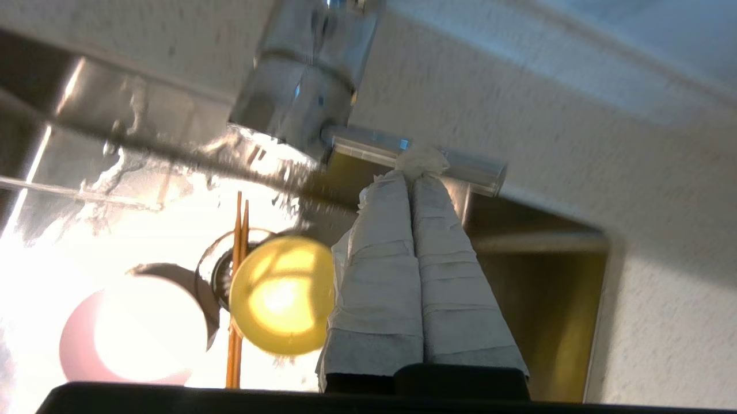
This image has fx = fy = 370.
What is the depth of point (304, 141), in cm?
15.2
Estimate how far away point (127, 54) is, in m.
0.203
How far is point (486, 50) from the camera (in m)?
0.260
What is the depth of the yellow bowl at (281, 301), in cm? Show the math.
Physical size: about 12.9 cm
Edge pixels: (281, 237), (281, 354)
Apparent size = 354 - 237 = 117 px
Distance from the camera = focal length * physical size / apparent size = 370 * 12.9 / 117 = 40.8 cm
